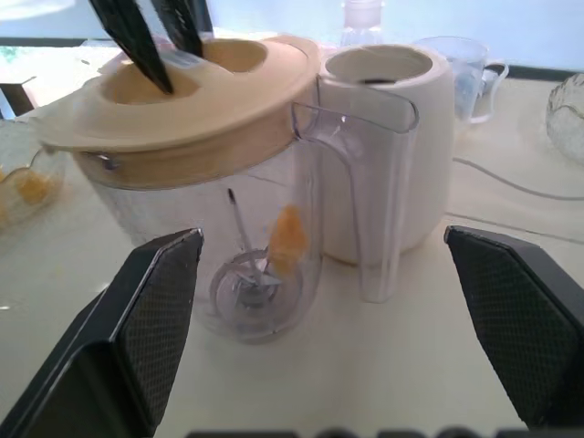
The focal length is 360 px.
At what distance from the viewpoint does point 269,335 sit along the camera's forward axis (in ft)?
0.861

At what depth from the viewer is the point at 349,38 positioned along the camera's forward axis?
1.616 ft

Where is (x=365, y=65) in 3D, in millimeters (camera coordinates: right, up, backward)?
(62, 120, -290)

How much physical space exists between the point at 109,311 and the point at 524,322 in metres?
0.075

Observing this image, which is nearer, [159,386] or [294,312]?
[159,386]

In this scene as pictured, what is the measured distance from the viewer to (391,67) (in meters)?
0.280

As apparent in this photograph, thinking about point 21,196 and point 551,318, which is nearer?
point 551,318

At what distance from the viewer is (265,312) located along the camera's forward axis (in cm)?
27.0

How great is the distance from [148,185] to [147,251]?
0.072 metres

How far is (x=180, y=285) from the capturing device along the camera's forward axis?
0.081 m

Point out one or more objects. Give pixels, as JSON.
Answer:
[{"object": "orange segments", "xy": [288, 236]}]

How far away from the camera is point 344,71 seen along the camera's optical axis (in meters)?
0.286

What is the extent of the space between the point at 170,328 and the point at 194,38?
0.155 metres

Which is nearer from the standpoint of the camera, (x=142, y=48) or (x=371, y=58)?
(x=142, y=48)

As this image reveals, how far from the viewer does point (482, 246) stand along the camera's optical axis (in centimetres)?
8.4

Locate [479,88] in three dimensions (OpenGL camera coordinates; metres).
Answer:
(0.242, 0.160, -0.454)

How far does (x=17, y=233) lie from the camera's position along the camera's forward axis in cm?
38.0

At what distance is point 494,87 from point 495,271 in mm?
468
